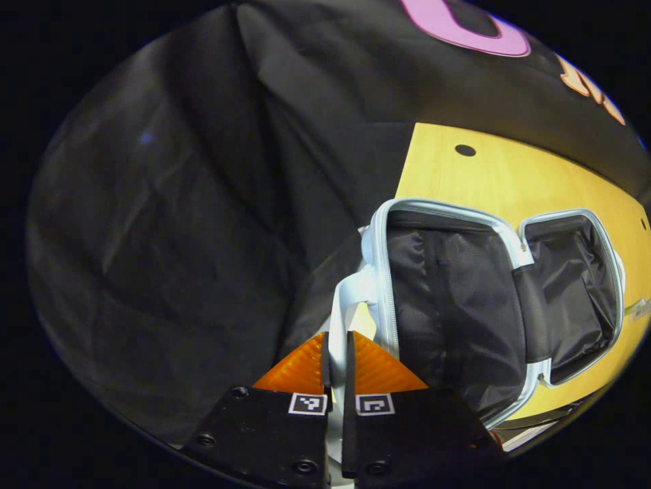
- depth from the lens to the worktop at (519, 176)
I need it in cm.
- 26.0 centimeters.
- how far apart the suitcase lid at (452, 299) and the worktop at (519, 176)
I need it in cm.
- 31.9 centimeters.
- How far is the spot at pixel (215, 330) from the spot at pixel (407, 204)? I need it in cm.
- 52.3 centimeters.
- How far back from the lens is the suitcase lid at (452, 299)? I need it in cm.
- 17.9 centimeters.
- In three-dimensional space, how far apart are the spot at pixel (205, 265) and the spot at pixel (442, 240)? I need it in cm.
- 43.7 centimeters.
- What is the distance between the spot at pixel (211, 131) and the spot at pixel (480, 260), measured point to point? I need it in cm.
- 49.6 centimeters.
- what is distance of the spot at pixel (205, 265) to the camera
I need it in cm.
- 41.3 centimeters.
